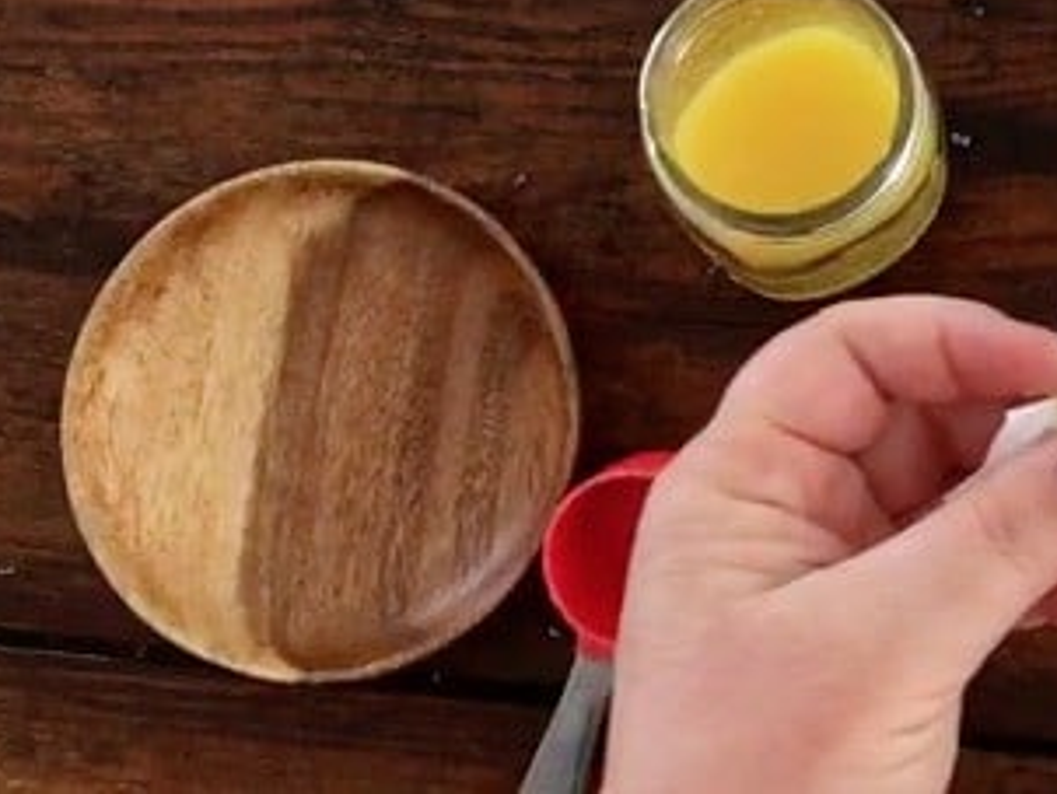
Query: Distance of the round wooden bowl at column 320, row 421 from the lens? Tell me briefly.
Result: From the lens, the round wooden bowl at column 320, row 421 is about 0.921 metres away.
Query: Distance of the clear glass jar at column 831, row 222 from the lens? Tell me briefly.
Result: From the lens, the clear glass jar at column 831, row 222 is about 0.881 metres away.
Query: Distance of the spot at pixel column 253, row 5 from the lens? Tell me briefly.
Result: From the lens, the spot at pixel column 253, row 5 is about 0.939 metres away.
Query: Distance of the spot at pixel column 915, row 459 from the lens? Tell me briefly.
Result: From the lens, the spot at pixel column 915, row 459 is about 0.866 metres away.
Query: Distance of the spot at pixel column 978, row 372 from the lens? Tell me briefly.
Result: From the lens, the spot at pixel column 978, row 372 is about 0.810 metres away.
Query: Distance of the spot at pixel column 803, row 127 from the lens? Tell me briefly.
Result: From the lens, the spot at pixel column 803, row 127 is about 0.927 metres away.
